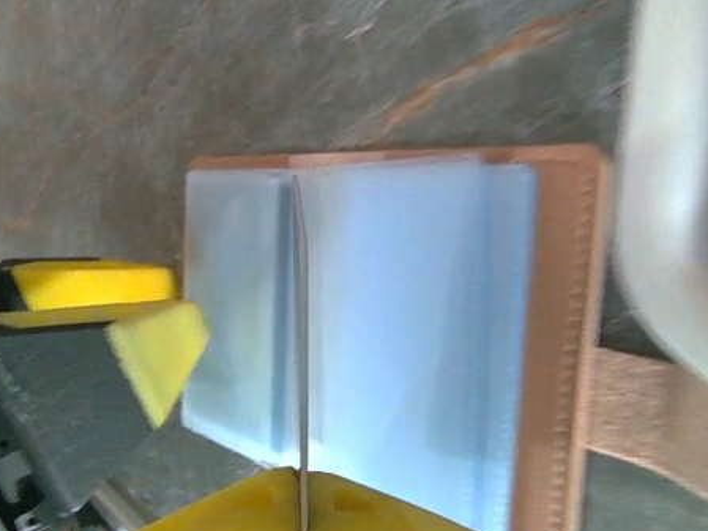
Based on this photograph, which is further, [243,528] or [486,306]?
[486,306]

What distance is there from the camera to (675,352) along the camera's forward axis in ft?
0.27

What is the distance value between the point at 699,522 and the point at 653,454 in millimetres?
14

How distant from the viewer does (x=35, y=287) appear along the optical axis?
23.0 cm

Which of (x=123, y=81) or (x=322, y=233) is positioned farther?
(x=123, y=81)

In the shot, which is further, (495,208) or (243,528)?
(495,208)

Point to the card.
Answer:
(301, 355)

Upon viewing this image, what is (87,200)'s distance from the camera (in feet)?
1.07

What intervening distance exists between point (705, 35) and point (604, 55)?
0.05 m

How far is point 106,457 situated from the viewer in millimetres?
172

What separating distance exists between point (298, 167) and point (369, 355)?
64 millimetres

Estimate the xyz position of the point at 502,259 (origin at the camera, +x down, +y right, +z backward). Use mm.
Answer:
(-1, 31, -134)

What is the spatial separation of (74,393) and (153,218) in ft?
0.40

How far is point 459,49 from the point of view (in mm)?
153

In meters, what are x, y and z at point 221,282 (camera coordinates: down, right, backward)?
(0.006, -0.046, -0.212)

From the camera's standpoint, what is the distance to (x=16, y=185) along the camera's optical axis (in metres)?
0.42

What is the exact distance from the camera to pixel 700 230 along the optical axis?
85mm

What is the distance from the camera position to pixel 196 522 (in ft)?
0.24
